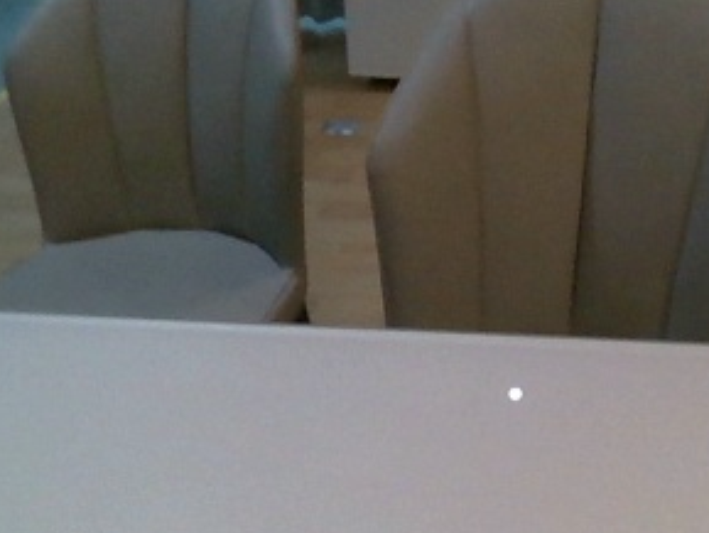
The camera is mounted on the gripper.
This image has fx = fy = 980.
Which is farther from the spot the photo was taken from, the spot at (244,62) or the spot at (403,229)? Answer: spot at (244,62)
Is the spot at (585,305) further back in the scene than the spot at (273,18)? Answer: no
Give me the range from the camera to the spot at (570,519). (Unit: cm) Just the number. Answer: 60.6
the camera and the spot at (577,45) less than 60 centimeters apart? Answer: no
